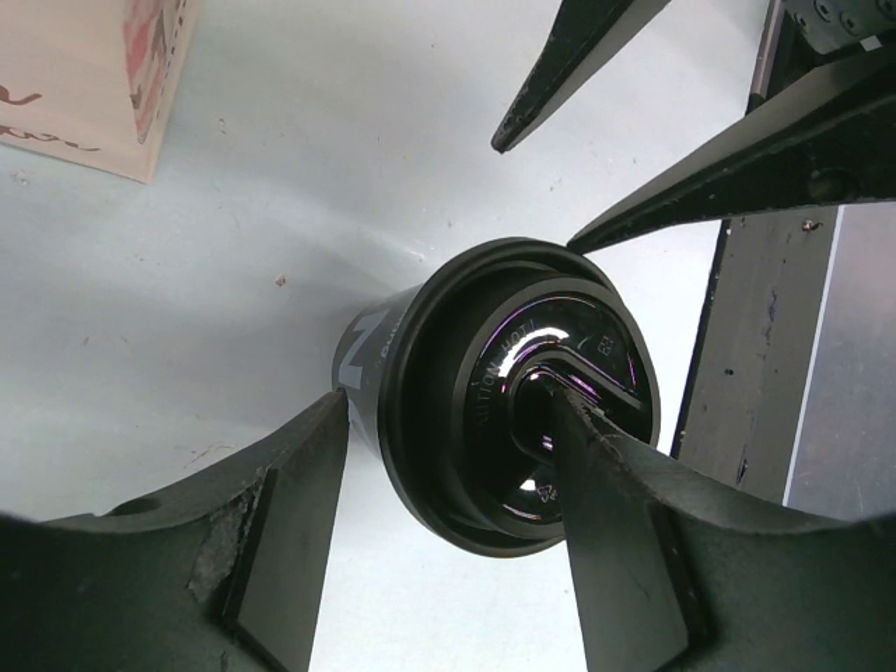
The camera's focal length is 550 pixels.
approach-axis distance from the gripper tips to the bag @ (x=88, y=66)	3 cm
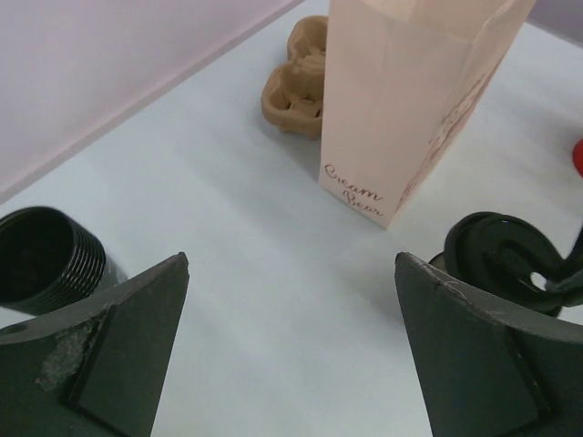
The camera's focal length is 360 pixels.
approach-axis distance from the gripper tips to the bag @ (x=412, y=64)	17 cm
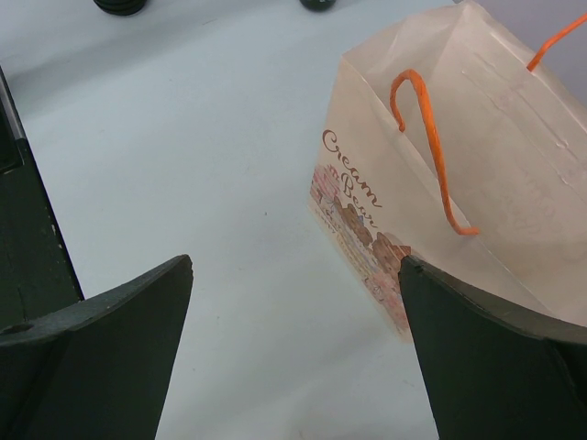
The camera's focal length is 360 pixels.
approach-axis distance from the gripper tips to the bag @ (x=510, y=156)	15 cm
